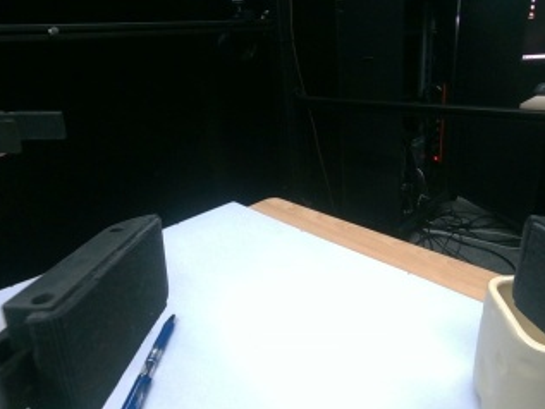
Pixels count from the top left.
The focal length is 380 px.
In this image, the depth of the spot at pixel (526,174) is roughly 60.7 in.
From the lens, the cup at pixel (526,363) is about 8.5 in away.
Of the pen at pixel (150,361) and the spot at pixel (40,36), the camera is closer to the pen at pixel (150,361).
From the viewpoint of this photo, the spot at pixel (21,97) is 38.9 in away.
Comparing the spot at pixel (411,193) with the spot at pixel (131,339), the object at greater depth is the spot at pixel (411,193).
